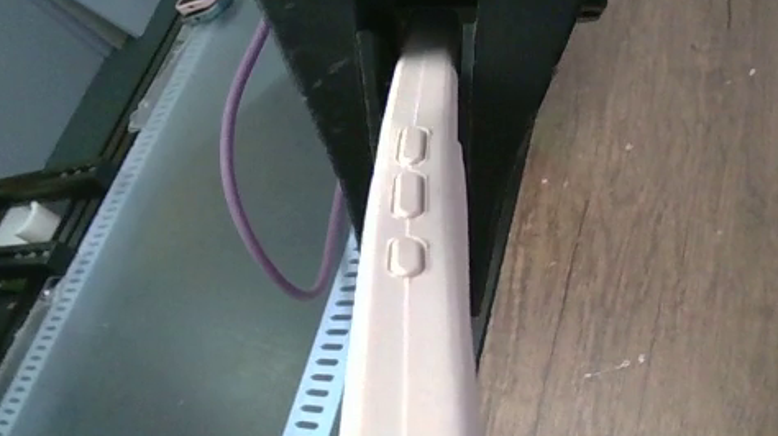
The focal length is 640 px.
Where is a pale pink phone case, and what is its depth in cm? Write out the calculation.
Pixel: (412, 397)
Edge pixels: (349, 355), (474, 352)
Size in the image = √((474 − 349)² + (355 − 352)²) = 125 px
Physical size ≈ 1.3 cm
Distance from the camera = focal length × physical size ÷ size in the image = 640 × 1.3 ÷ 125 = 6.7 cm
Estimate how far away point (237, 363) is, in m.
0.48
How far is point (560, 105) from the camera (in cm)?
43.4
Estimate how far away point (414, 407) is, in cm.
6.3
